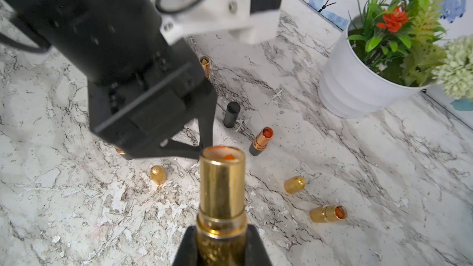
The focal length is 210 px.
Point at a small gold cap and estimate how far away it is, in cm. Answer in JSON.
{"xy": [158, 174], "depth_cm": 27.4}
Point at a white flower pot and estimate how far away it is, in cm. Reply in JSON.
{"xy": [354, 92], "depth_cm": 29.8}
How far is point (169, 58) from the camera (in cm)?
11.1
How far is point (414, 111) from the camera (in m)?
0.388
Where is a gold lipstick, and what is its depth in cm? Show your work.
Position in the image: (221, 216)
Opposite edges: (196, 227), (246, 227)
Span in the image = 246 − 196 = 50 px
Real span ≈ 1.8 cm
Depth = focal length × real span ÷ span in the image = 210 × 1.8 ÷ 50 = 7.6 cm
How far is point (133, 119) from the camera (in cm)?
10.7
